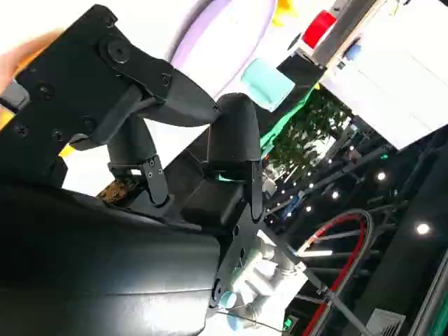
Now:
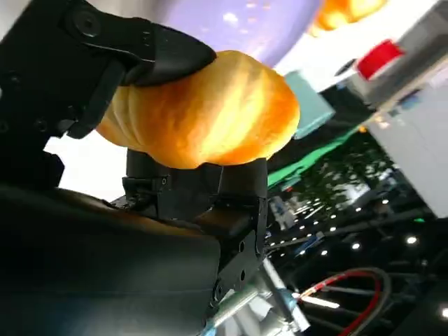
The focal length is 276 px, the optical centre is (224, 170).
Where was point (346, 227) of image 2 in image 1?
[323, 180]
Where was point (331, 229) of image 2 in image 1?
[310, 185]
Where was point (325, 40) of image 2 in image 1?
[277, 27]
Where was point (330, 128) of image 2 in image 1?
[292, 95]
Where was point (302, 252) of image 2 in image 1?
[289, 214]
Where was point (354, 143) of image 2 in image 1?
[312, 100]
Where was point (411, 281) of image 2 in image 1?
[388, 211]
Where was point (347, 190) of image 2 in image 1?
[316, 146]
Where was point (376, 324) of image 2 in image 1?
[367, 257]
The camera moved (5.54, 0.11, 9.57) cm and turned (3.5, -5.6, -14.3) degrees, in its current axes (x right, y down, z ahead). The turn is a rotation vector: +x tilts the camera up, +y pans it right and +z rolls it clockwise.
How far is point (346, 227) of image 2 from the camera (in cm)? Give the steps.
Match in image 1: (323, 180)
Lens distortion: small
Without the rotation = (323, 180) rotated by (-3.5, 5.6, 14.3) degrees = (347, 226)
Shift in x = 347 - 346 = 1 px, too small to triangulate
Depth by eye ≈ 445.5 cm
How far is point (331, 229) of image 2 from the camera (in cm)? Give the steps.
Match in image 1: (310, 185)
Lens distortion: small
Without the rotation = (310, 185) rotated by (-3.5, 5.6, 14.3) degrees = (332, 228)
Shift in x = 332 - 331 = 1 px, too small to triangulate
Depth by eye ≈ 456.1 cm
